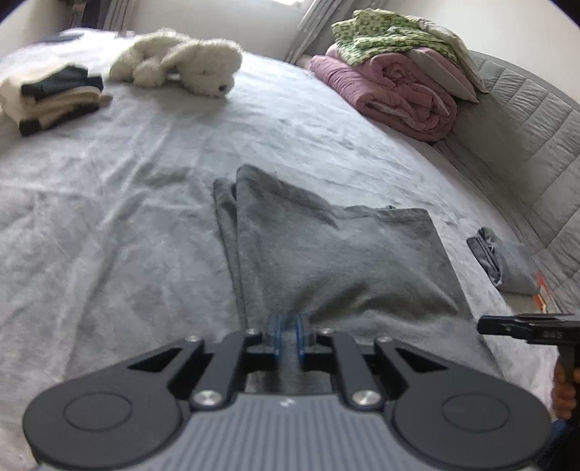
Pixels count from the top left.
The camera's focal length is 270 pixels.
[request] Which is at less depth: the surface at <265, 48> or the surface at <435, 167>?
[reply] surface at <435, 167>
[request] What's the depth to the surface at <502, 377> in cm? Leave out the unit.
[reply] 23.0
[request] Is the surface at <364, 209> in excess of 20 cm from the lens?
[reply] Yes.
